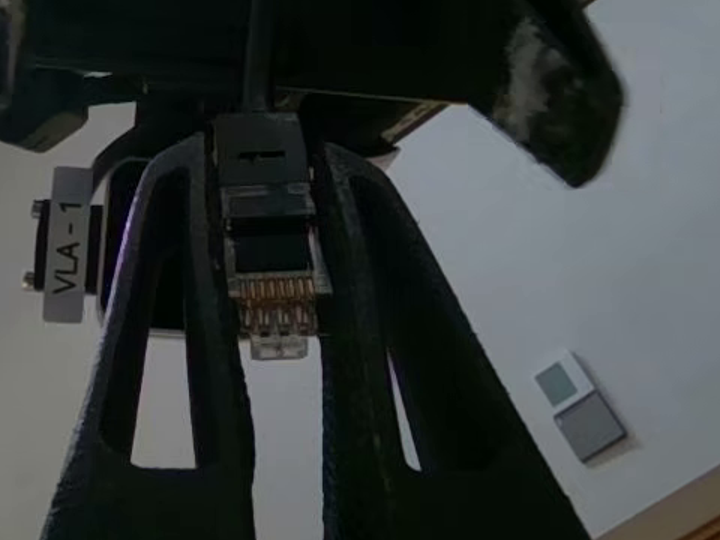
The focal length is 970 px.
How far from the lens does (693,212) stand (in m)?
1.76

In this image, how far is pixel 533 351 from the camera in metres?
1.78

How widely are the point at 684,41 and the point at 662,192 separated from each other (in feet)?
0.99

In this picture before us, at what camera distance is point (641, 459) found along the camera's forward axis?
1.66 metres

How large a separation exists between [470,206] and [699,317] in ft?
1.49

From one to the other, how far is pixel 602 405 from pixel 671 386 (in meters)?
0.11

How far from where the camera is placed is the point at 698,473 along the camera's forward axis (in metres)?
1.61

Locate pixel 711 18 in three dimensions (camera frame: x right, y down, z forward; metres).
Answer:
(0.624, -0.458, 1.863)

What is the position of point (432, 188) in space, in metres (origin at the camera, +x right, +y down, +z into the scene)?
(0.136, -0.165, 1.982)

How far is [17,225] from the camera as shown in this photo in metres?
2.55

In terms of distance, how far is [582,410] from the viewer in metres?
1.72

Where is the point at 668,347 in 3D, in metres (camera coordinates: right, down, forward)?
(0.488, 0.121, 1.699)

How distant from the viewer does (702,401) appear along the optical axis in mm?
1655

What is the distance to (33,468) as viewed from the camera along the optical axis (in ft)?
7.23

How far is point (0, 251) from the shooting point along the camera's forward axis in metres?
2.53
